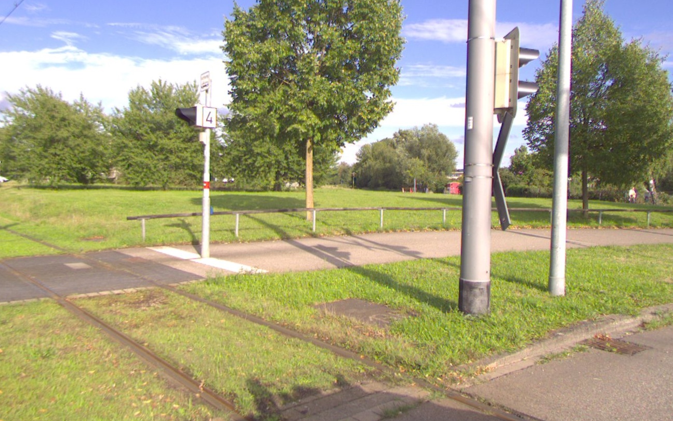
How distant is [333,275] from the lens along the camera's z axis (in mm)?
8178

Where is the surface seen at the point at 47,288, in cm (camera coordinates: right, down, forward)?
(-407, 105, 707)

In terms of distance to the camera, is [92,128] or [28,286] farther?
[92,128]

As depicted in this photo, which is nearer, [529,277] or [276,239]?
[529,277]

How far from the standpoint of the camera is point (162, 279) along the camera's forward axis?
795 cm

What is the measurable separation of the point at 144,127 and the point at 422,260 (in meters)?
35.7

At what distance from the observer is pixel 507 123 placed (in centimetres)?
573

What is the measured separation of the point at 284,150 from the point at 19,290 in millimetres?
34865

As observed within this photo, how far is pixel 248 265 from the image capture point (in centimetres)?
920

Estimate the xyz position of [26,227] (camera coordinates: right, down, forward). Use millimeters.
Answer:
(-9182, 495, 14823)

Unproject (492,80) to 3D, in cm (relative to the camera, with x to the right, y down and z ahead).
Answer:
(171, -138, 574)

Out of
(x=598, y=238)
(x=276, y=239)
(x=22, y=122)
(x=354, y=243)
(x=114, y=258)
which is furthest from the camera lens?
(x=22, y=122)

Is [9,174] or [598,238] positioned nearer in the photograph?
[598,238]

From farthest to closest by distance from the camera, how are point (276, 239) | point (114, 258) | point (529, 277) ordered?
point (276, 239), point (114, 258), point (529, 277)

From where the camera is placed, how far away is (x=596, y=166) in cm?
2178

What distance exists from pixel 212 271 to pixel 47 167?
40.2 metres

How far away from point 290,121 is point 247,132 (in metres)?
2.17

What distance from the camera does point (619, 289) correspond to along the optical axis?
287 inches

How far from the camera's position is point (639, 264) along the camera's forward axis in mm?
9982

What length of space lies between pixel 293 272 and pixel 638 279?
17.1ft

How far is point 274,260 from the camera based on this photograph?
9684mm

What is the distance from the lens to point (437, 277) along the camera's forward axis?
8242 millimetres

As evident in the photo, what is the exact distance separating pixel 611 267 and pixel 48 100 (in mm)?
44026
